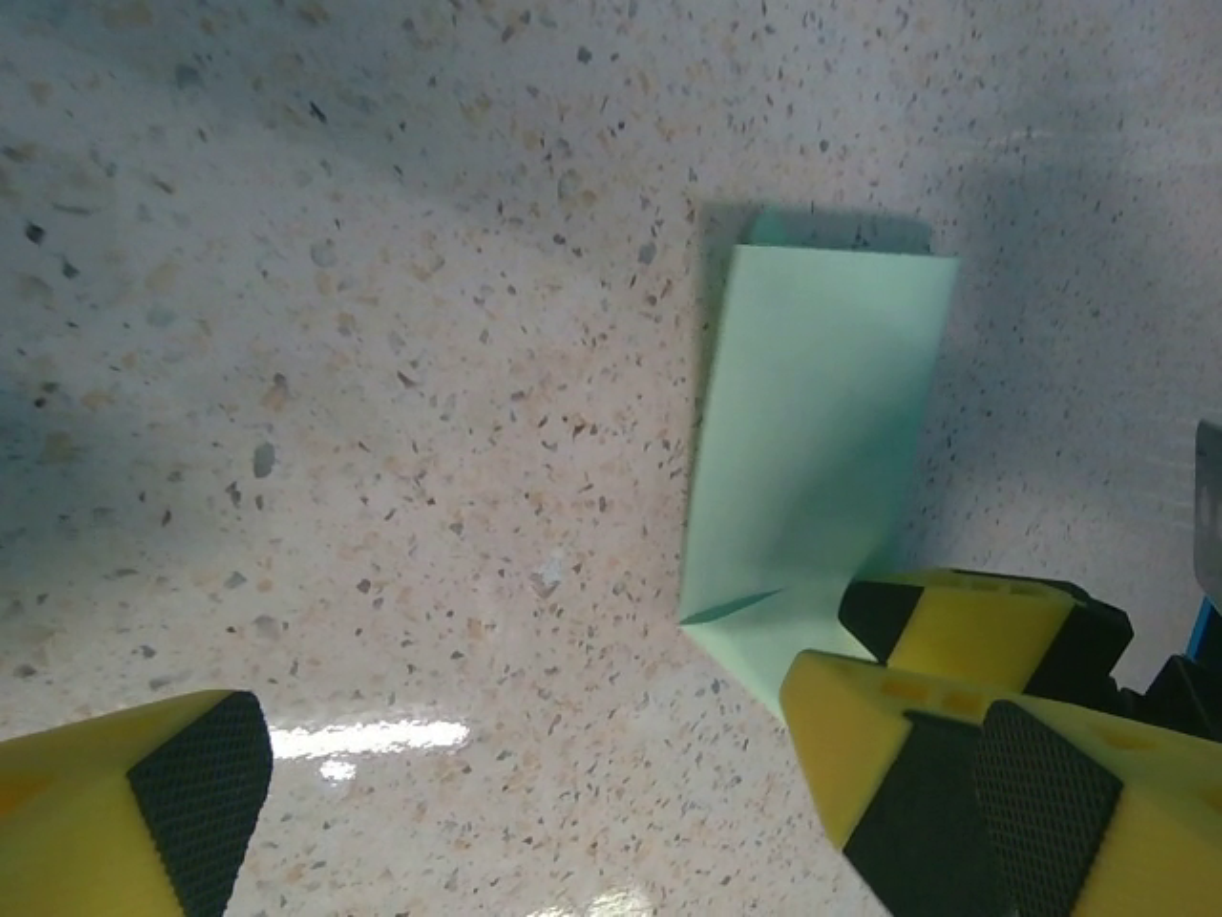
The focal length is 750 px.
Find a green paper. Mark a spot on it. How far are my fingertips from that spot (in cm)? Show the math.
Where the fingertips would meet: pixel (621, 730), depth ~ 9.3 cm
Green paper: pixel (829, 339), depth ~ 20.2 cm
Ahead = object depth - fingertip depth = 20.2 - 9.3 = 10.9 cm
Right of the fingertips ~ 5.8 cm
Down from the fingertips ~ -6.6 cm
Straight-line distance = sqrt(ahead**2 + right**2 + down**2) = sqrt(10.9**2 + 5.8**2 + (-6.6)**2) = 14.0 cm
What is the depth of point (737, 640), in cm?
20.6
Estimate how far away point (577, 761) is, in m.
0.177
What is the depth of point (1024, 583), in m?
0.223
